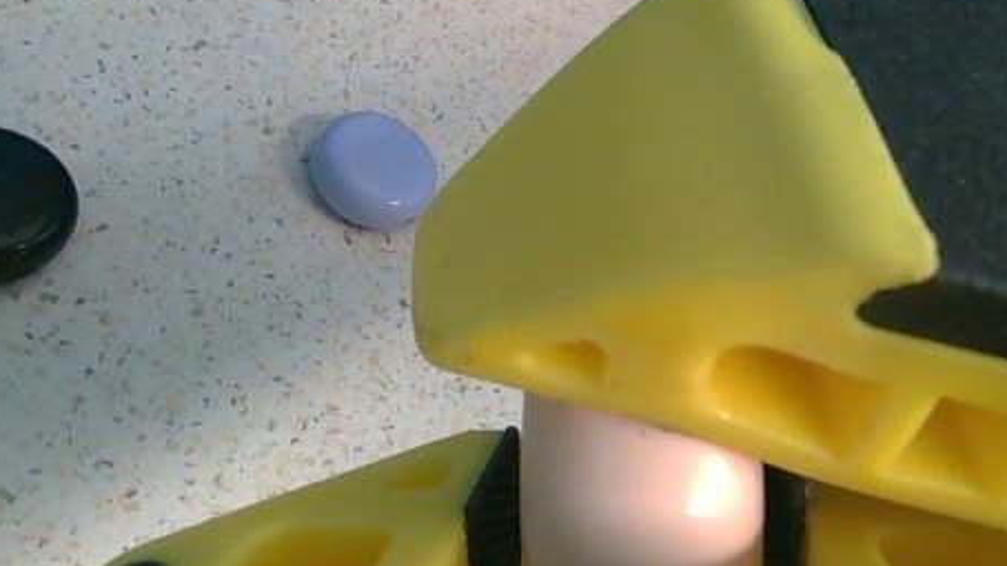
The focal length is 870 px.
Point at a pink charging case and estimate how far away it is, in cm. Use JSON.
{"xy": [646, 500], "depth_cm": 7.0}
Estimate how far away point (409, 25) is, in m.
0.416
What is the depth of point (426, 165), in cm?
34.0
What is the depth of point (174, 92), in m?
0.313
